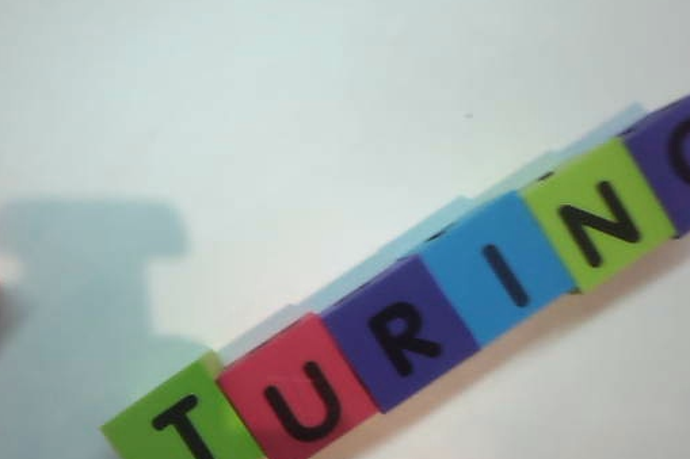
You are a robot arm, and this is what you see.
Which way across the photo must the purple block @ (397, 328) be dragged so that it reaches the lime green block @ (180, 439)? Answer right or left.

left

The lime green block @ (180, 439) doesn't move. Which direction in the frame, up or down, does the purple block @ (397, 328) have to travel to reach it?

down

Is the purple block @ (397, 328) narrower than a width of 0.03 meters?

no

